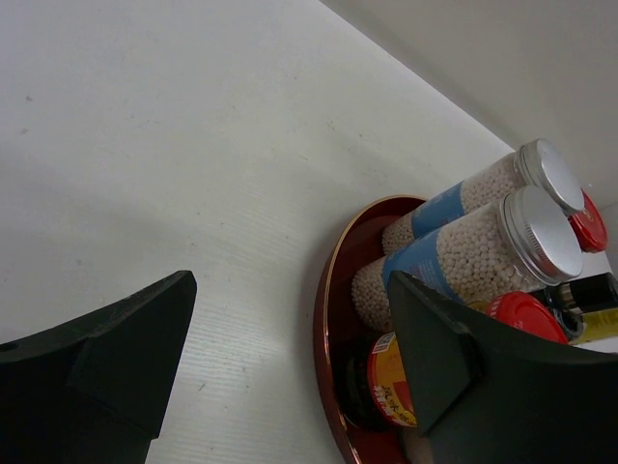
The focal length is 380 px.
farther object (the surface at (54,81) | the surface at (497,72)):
The surface at (497,72)
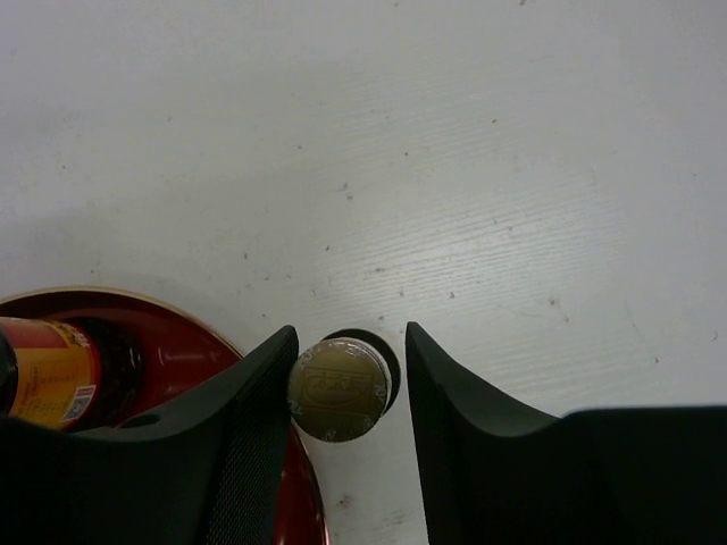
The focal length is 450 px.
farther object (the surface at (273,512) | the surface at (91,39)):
The surface at (91,39)
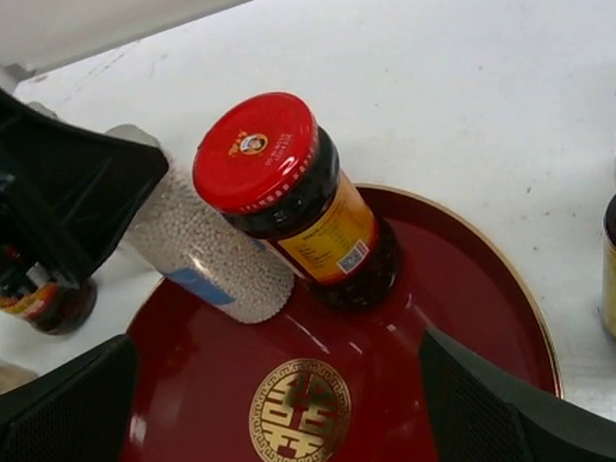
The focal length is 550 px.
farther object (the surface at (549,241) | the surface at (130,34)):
The surface at (130,34)
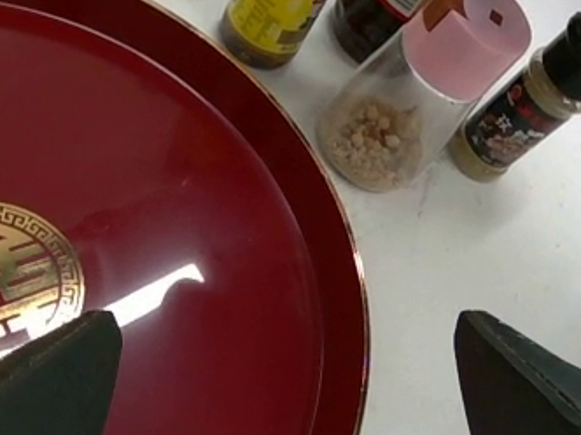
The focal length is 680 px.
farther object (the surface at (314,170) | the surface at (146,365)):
The surface at (314,170)
